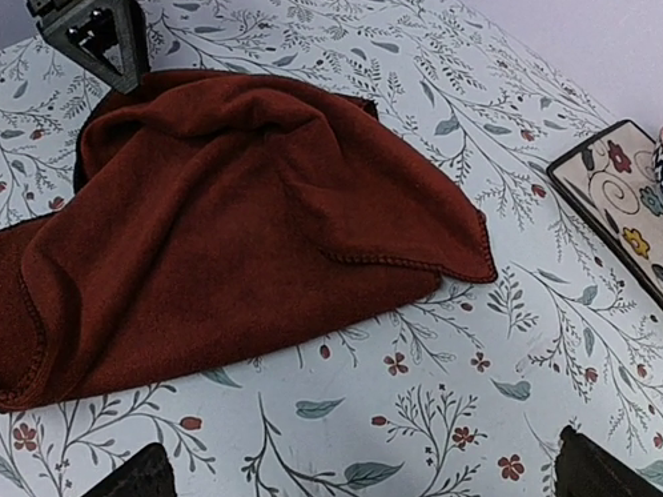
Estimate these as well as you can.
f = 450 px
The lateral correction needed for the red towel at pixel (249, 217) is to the left.
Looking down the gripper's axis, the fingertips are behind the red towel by 19.6 centimeters.
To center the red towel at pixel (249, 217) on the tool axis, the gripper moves 7.0 centimeters to the left and 2.0 centimeters down.
